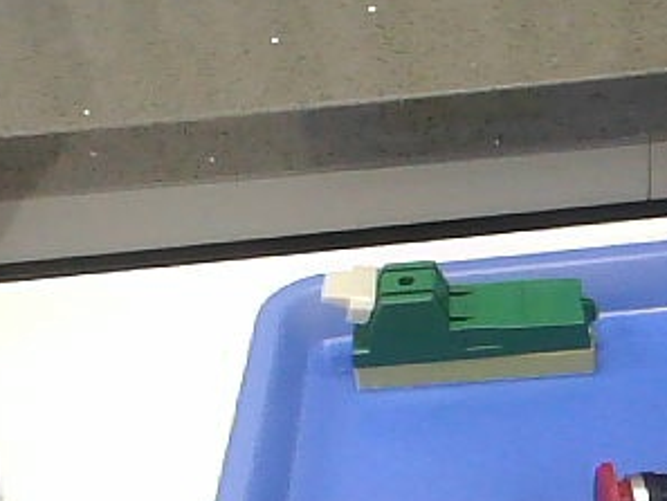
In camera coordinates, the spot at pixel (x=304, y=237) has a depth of 67.3 centimeters.
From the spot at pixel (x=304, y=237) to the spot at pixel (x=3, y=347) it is 18.1 centimeters.
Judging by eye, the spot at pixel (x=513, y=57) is 63.8 centimeters from the camera.
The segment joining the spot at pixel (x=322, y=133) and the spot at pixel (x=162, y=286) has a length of 13.2 centimeters.
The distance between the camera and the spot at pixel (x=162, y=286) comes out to 65.9 centimeters.
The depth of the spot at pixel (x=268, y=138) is 63.4 centimeters.
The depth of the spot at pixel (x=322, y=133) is 63.0 centimeters.
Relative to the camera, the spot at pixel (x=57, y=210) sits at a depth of 67.2 centimeters.
